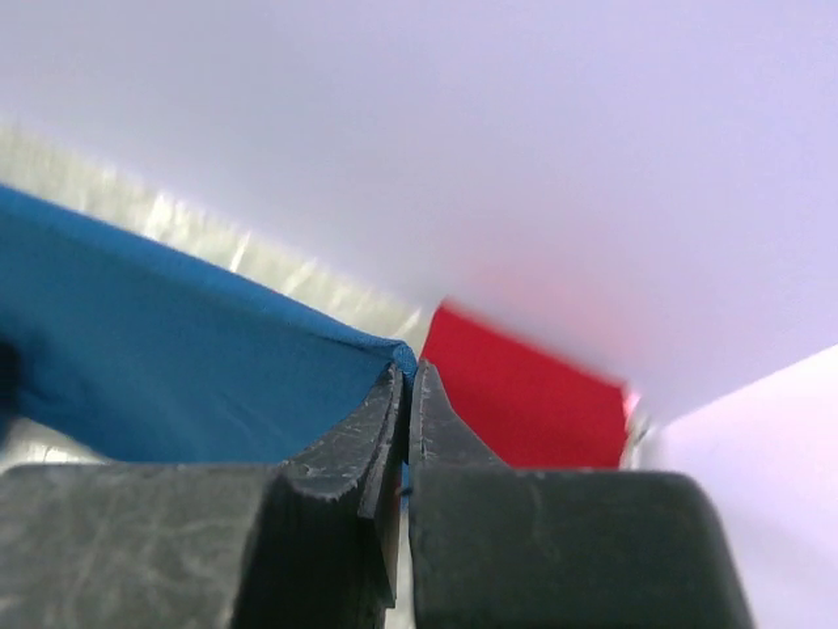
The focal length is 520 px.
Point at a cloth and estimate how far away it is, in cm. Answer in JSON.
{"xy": [545, 413], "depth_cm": 55.8}
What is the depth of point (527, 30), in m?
0.357
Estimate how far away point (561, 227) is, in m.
0.483
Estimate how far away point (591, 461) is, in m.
0.542
